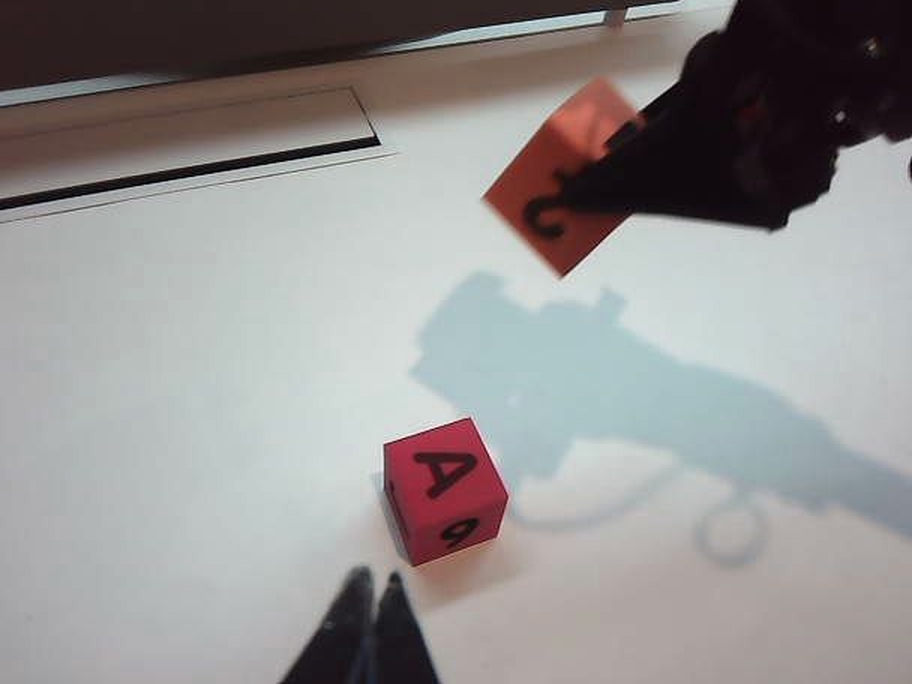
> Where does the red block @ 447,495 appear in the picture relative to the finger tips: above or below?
The red block @ 447,495 appears above the finger tips in the picture.
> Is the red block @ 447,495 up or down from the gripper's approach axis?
It's down.
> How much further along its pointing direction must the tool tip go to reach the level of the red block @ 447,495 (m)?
Around 0.195 metres forward.
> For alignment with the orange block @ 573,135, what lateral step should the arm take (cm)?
Just about 5.6 centimetres to the right.
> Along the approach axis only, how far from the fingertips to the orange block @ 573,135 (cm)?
About 19.7 centimetres along the axis.
